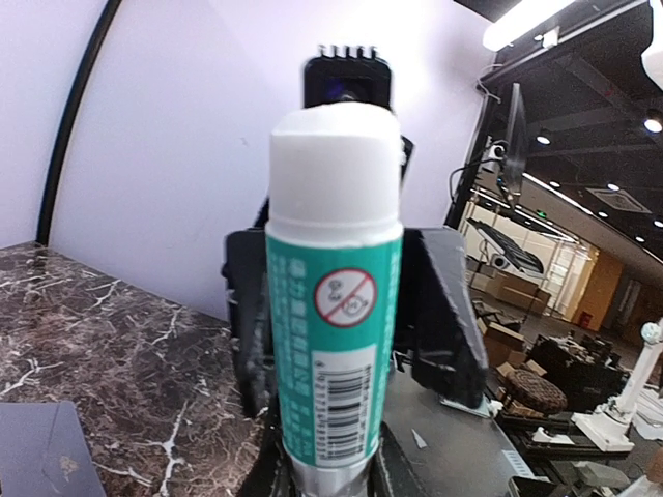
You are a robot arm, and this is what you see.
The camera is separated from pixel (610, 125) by 270.2 cm.
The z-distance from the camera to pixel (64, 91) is 68.7 cm.
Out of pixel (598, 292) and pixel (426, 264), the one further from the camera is pixel (598, 292).
